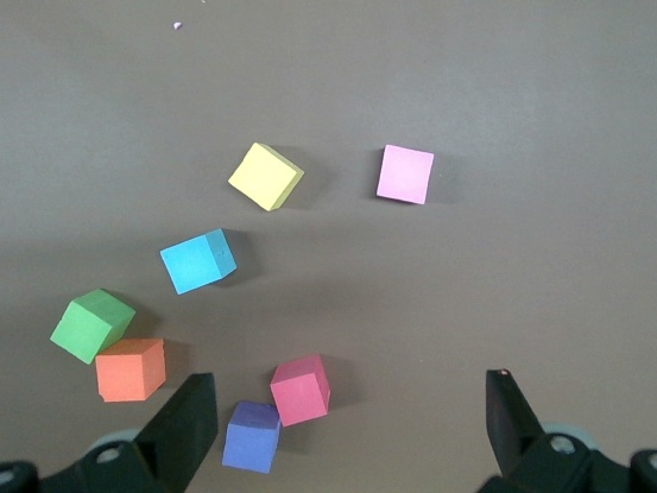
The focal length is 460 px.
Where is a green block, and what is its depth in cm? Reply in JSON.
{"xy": [96, 320], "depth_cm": 56.9}
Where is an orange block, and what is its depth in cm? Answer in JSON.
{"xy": [131, 367], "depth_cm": 57.8}
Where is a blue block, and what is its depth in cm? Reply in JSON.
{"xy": [202, 260], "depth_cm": 56.3}
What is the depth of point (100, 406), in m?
0.65
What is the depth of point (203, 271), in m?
0.56
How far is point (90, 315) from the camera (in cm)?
56.8
